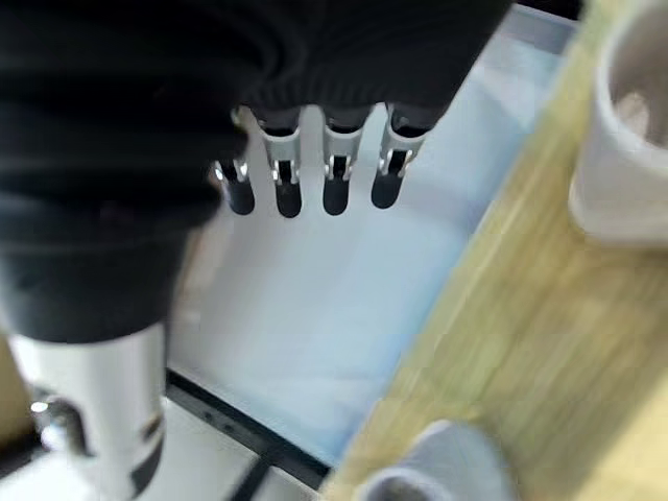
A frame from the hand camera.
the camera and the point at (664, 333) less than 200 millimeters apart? no
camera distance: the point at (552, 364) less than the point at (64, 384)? no
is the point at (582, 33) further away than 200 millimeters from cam yes
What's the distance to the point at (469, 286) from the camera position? roughly 330 millimeters
